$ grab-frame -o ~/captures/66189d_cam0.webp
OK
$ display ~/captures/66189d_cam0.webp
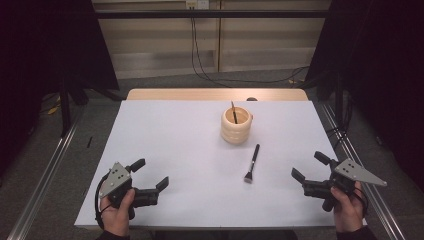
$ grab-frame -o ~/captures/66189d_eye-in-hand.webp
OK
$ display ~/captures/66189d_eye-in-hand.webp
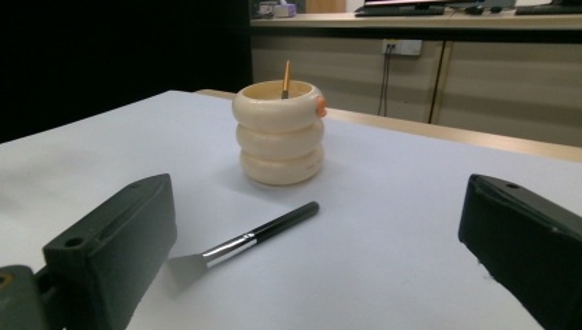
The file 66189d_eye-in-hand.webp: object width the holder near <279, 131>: 9.5 cm
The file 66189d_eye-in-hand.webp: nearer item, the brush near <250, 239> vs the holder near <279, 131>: the brush
